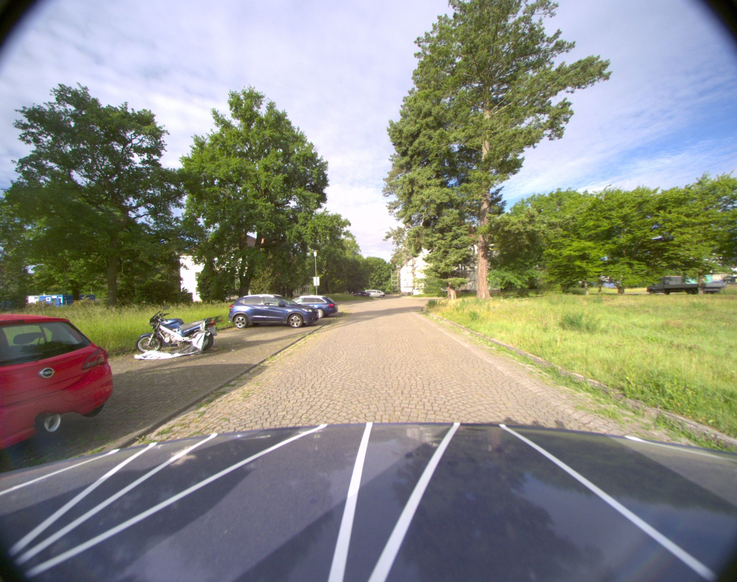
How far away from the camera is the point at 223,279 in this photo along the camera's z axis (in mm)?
32864

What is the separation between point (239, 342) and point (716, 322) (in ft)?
54.7

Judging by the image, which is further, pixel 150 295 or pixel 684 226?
pixel 150 295

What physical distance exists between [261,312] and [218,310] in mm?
4793

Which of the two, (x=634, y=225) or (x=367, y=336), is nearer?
(x=367, y=336)

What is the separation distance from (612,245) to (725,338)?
24.4m

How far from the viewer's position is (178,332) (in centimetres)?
710

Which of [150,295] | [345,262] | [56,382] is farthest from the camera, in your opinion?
[345,262]

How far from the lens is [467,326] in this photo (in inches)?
403

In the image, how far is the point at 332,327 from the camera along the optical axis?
13.0 meters

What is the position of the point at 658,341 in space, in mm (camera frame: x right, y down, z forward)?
(7546, 1238, 6756)

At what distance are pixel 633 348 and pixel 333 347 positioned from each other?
760 centimetres

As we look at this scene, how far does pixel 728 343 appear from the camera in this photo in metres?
6.11

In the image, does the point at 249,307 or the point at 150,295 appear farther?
the point at 150,295

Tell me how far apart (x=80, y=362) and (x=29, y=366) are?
0.41m

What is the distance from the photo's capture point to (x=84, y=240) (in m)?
19.1

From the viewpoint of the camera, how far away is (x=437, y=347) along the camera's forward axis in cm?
756

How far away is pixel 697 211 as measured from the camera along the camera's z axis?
20.3 m

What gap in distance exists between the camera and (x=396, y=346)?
7700mm

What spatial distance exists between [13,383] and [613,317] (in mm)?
15710

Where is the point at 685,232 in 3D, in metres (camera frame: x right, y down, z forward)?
(24.40, -4.78, 20.01)

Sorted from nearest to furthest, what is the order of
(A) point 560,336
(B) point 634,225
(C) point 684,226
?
(A) point 560,336 → (C) point 684,226 → (B) point 634,225

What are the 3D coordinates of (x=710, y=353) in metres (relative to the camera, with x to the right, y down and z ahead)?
(7.40, 1.29, 5.62)
